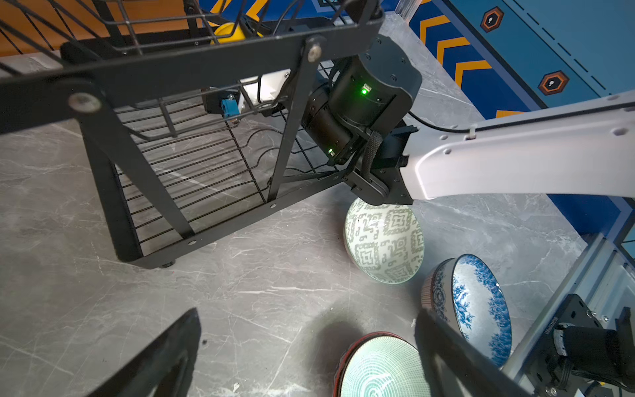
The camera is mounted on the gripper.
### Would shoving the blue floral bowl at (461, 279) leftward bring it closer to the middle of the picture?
Yes

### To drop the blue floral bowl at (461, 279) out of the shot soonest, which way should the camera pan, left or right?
Left

